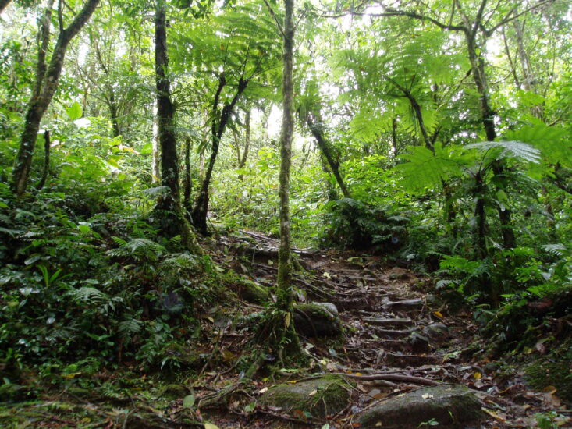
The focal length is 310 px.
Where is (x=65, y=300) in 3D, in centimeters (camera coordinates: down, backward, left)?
(76, -276, 195)

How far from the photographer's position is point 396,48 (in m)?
5.23

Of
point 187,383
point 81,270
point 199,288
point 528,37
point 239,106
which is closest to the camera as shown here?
point 187,383

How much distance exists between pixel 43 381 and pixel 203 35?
475 cm

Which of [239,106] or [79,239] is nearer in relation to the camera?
[79,239]

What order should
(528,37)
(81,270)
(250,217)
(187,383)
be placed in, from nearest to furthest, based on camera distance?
(187,383) → (81,270) → (250,217) → (528,37)

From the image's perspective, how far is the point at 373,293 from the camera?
5.14 m

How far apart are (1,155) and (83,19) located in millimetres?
2267

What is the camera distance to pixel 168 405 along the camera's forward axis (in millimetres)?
2307

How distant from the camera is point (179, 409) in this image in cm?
229

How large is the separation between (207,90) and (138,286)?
368 cm

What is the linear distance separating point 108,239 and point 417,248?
17.4 feet

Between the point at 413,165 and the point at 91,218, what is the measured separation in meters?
4.13

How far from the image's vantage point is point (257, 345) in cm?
308

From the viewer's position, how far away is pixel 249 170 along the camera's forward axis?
10.3 metres

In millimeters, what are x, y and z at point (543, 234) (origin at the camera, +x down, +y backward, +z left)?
(299, -4676, -3865)

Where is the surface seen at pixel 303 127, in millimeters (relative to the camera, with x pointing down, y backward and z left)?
(-2079, -7445, -429)

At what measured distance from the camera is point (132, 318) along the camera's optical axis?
9.60 feet

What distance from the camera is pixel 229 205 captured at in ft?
32.4

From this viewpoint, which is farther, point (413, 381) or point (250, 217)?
point (250, 217)

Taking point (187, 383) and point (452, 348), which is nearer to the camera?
point (187, 383)

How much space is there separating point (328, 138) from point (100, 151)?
203 inches

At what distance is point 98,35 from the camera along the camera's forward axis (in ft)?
37.8
